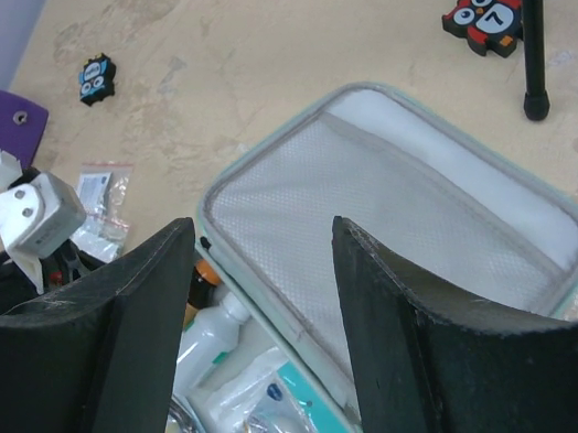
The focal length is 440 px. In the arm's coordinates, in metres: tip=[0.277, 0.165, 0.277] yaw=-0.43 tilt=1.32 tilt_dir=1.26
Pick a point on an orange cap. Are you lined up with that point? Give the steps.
Orange cap: pixel (203, 267)
Where the gripper would land if lowered vertically: (400, 308)
Offset right in the picture ≈ -0.170 m
Offset up in the picture ≈ 0.043 m
Picture right, in the arm's axes = (cos(yaw), sin(yaw)) = (cos(-0.43), sin(-0.43)) = (0.909, -0.417)
Picture up, in the arm's axes = (-sin(yaw), cos(yaw)) = (0.417, 0.909)
Move = offset right * picture right + offset up * picture up = -0.170 * (0.909, -0.417) + 0.043 * (0.417, 0.909) = (-0.137, 0.110) m
New position = tip + move = (0.277, 0.165) + (-0.137, 0.110) = (0.140, 0.275) m
Length of the move = sqrt((-0.137)^2 + 0.110^2) = 0.176 m
Lined up (within 0.02 m)? 0.176 >= 0.02, so no
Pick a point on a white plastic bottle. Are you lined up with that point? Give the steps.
White plastic bottle: pixel (210, 338)
Where the gripper would land if lowered vertically: (400, 308)
Offset right in the picture ≈ -0.160 m
Offset up in the picture ≈ -0.021 m
Picture right, in the arm's axes = (cos(yaw), sin(yaw)) = (cos(-0.43), sin(-0.43)) = (0.909, -0.417)
Picture up, in the arm's axes = (-sin(yaw), cos(yaw)) = (0.417, 0.909)
Move = offset right * picture right + offset up * picture up = -0.160 * (0.909, -0.417) + (-0.021) * (0.417, 0.909) = (-0.154, 0.048) m
New position = tip + move = (0.277, 0.165) + (-0.154, 0.048) = (0.123, 0.213) m
Length of the move = sqrt((-0.154)^2 + 0.048^2) = 0.161 m
Lined up (within 0.02 m)? 0.161 >= 0.02, so no
